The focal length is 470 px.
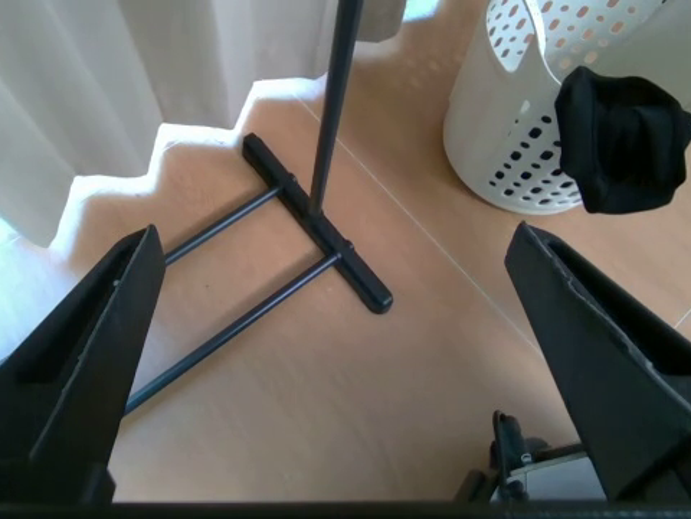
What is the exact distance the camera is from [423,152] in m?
0.948

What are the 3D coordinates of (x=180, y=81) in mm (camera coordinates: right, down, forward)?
(-271, -292, 747)

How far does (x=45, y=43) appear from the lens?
20.03 inches

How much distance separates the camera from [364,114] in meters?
0.962

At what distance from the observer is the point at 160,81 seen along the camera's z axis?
74.6 cm

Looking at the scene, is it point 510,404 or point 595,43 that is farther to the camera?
point 595,43

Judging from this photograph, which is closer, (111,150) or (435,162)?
(111,150)

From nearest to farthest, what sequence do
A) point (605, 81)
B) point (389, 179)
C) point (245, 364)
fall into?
point (605, 81) < point (245, 364) < point (389, 179)

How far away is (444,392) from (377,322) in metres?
0.155

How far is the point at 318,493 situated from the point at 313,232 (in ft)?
1.371

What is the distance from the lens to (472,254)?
88.1cm

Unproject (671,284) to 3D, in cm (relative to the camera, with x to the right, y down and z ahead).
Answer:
(59.6, 4.6, 91.7)

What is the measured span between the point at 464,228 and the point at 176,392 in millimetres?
582

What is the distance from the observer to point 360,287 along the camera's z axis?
80.0cm

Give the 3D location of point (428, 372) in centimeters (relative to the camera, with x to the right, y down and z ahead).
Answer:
(13.3, 18.6, 78.8)

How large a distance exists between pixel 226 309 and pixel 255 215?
0.597 ft

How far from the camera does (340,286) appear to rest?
82.1cm

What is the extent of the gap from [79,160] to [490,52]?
64.6 cm

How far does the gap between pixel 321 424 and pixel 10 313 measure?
0.536 metres

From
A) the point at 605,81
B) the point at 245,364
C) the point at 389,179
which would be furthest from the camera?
the point at 389,179

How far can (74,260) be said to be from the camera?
0.766 meters

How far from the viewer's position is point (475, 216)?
910mm
